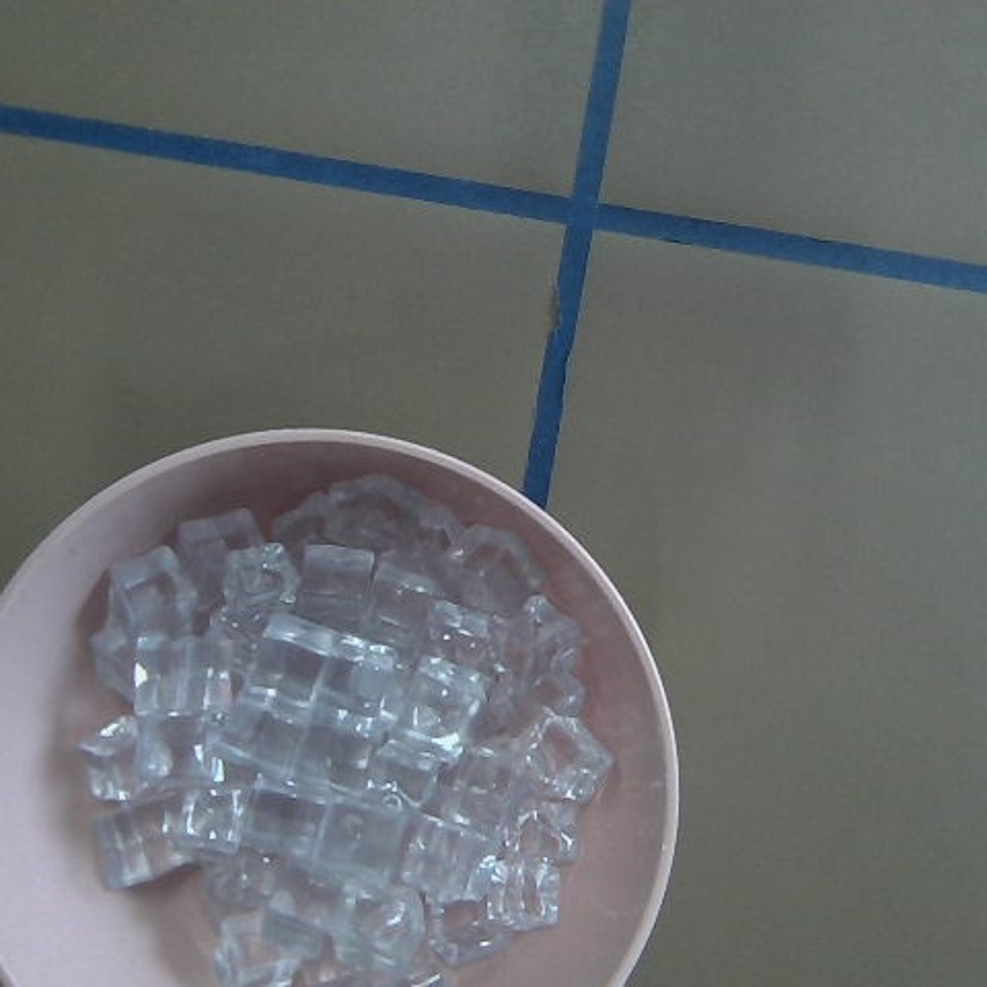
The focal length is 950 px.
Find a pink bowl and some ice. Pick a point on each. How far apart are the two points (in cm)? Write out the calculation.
Pink bowl: at (29, 700), depth: about 28.6 cm
Ice: at (107, 751), depth: about 30.5 cm
Offset in the image plane: about 2.6 cm
Depth offset = 30.5 - 28.6 = 1.9 cm
Total distance = sqrt(offset in the image plane^2 + depth offset^2) = sqrt(2.6^2 + 1.9^2) = 3.2 cm
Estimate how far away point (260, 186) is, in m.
0.35
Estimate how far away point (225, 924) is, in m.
0.31
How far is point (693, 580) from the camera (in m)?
0.36
